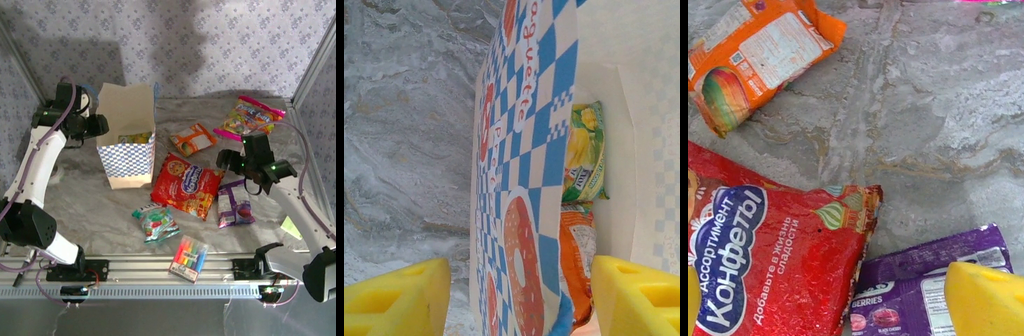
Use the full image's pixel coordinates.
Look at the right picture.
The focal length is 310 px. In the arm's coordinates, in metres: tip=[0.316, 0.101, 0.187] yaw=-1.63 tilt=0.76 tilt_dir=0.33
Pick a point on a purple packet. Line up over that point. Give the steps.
Purple packet: pixel (936, 296)
Going straight down, the gripper lands at: (890, 255)
Gap right in the picture ≈ 0.031 m
Gap up in the picture ≈ -0.026 m
Picture right, in the arm's axes = (cos(yaw), sin(yaw)) = (cos(-1.63), sin(-1.63)) = (-0.059, -0.998)
Picture up, in the arm's axes = (-sin(yaw), cos(yaw)) = (0.998, -0.059)
Move = gap right × picture right + gap up × picture up = 0.031 × (-0.059, -0.998) + (-0.026) × (0.998, -0.059) = (-0.028, -0.029) m
Goal = tip + move = (0.316, 0.101) + (-0.028, -0.029) = (0.288, 0.072) m
Distance to move = √((-0.028)² + (-0.029)²) = 0.040 m
Lined up to begin with (within 0.02 m)? 0.040 ≥ 0.02, so no
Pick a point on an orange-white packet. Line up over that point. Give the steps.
Orange-white packet: pixel (756, 49)
Going straight down, the gripper lands at: (890, 255)
Gap right in the picture ≈ -0.109 m
Gap up in the picture ≈ 0.189 m
Picture right, in the arm's axes = (cos(yaw), sin(yaw)) = (cos(-1.63), sin(-1.63)) = (-0.059, -0.998)
Picture up, in the arm's axes = (-sin(yaw), cos(yaw)) = (0.998, -0.059)
Move = gap right × picture right + gap up × picture up = -0.109 × (-0.059, -0.998) + 0.189 × (0.998, -0.059) = (0.195, 0.098) m
Goal = tip + move = (0.316, 0.101) + (0.195, 0.098) = (0.511, 0.199) m
Distance to move = √(0.195² + 0.098²) = 0.218 m
Lined up to begin with (within 0.02 m)? 0.218 ≥ 0.02, so no
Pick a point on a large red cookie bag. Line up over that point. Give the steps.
Large red cookie bag: pixel (748, 265)
Going straight down, the gripper lands at: (890, 255)
Gap right in the picture ≈ -0.102 m
Gap up in the picture ≈ -0.006 m
Picture right, in the arm's axes = (cos(yaw), sin(yaw)) = (cos(-1.63), sin(-1.63)) = (-0.059, -0.998)
Picture up, in the arm's axes = (-sin(yaw), cos(yaw)) = (0.998, -0.059)
Move = gap right × picture right + gap up × picture up = -0.102 × (-0.059, -0.998) + (-0.006) × (0.998, -0.059) = (0.000, 0.102) m
Goal = tip + move = (0.316, 0.101) + (0.000, 0.102) = (0.316, 0.203) m
Distance to move = √(0.000² + 0.102²) = 0.102 m
Lined up to begin with (within 0.02 m)? 0.102 ≥ 0.02, so no
